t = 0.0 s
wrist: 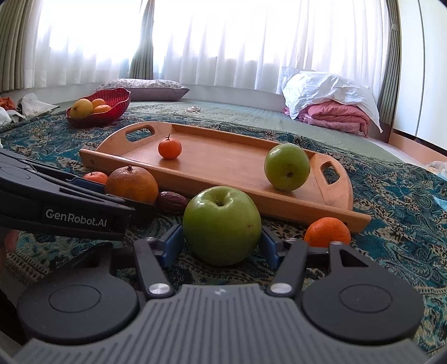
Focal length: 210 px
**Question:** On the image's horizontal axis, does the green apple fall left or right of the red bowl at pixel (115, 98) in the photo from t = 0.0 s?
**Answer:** right

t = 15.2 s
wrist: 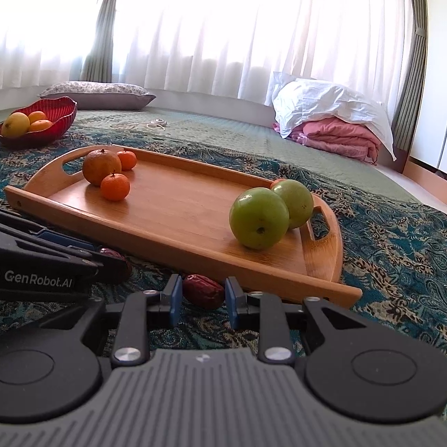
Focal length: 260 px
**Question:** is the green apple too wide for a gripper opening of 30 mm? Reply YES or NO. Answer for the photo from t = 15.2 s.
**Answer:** YES

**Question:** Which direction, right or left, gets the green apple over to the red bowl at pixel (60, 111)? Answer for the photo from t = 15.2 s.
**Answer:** left

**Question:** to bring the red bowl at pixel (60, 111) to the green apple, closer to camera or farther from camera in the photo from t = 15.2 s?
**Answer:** closer

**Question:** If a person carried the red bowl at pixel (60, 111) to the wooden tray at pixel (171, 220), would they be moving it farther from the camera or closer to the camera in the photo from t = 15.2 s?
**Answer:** closer

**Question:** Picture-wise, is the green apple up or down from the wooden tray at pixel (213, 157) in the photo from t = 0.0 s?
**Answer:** down

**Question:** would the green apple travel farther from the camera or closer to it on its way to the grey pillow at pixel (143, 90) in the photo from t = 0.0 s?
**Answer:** farther

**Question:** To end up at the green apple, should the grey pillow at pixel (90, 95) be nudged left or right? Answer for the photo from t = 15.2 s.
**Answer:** right

